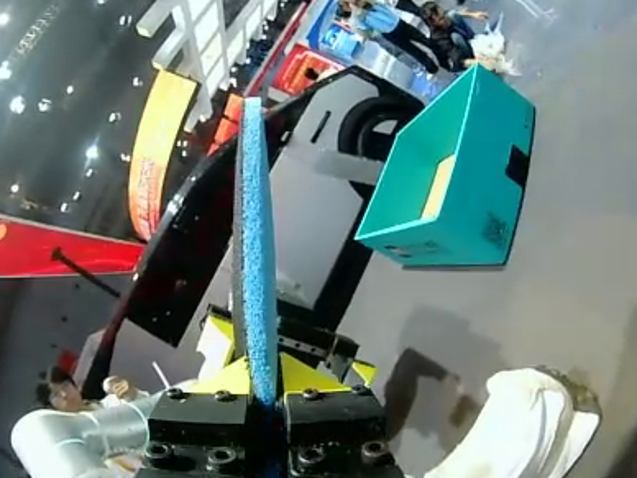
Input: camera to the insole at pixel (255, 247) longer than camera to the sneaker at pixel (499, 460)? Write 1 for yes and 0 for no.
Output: 0
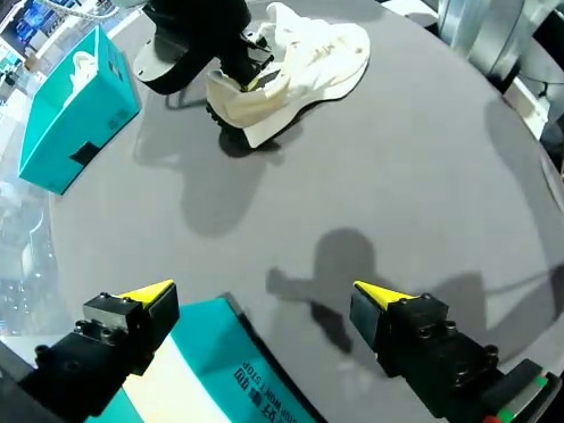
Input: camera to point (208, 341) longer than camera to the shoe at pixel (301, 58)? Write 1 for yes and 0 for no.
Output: 0
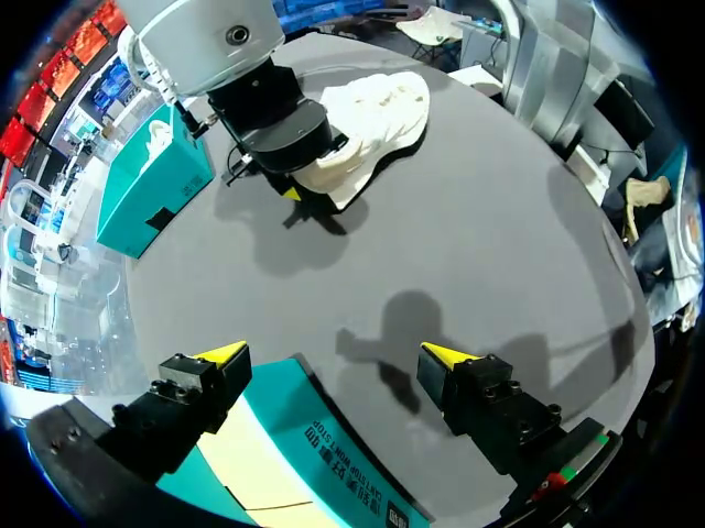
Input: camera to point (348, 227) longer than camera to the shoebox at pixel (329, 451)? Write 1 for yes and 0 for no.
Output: 1
